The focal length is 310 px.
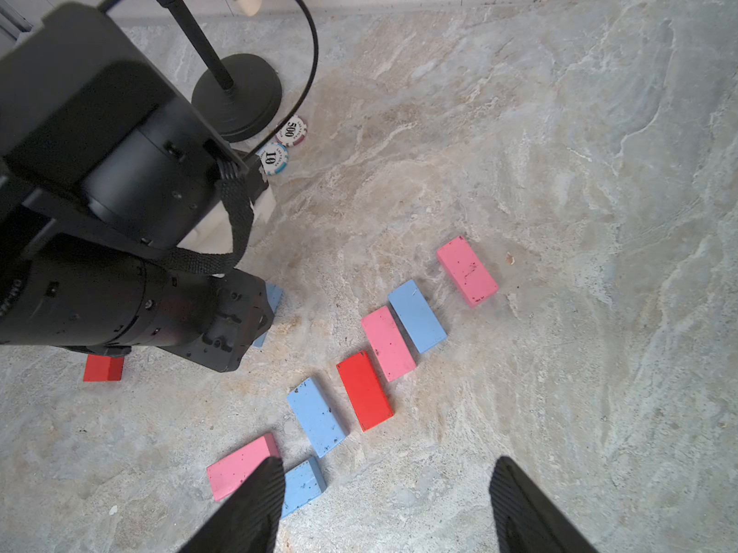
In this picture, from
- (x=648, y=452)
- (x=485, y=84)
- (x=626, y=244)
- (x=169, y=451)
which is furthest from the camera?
(x=485, y=84)

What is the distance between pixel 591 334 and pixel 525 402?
81mm

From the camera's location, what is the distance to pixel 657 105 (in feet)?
0.999

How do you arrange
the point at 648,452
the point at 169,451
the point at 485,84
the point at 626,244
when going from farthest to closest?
the point at 485,84
the point at 169,451
the point at 626,244
the point at 648,452

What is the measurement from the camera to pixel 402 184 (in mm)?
339

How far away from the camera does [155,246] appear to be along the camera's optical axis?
154 millimetres

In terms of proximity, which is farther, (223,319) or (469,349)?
(469,349)

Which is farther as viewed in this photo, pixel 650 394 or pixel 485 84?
pixel 485 84

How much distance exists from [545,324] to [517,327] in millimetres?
25

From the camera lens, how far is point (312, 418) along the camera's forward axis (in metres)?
0.276

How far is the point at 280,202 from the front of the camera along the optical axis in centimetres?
36.3

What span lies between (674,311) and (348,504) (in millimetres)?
322

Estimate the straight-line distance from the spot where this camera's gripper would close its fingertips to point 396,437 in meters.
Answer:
0.195

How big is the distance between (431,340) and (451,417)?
0.065 meters

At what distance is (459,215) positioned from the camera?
1.035 feet

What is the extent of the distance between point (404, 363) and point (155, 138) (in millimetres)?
222

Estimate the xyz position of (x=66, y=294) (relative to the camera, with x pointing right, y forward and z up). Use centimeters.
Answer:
(-13.6, 14.8, -0.8)

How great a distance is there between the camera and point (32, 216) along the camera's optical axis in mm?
130

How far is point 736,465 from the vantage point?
8.49 inches

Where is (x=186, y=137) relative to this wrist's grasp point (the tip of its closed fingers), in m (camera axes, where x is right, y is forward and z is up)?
(-0.083, 0.047, 0.110)

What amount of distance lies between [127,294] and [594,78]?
1.476ft

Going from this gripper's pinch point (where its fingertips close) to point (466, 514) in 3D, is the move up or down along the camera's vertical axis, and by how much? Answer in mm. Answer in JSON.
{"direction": "down", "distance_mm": 127}

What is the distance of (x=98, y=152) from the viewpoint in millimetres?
129

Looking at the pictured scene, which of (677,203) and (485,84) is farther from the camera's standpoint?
(485,84)

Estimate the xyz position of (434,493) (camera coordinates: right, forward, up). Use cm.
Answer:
(5.6, 25.2, -17.1)

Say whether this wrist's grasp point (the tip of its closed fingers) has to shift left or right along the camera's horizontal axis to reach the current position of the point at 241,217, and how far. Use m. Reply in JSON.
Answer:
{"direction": "left", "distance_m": 0.071}

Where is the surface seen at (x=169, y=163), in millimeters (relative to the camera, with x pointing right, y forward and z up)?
(-85, 140, 45)
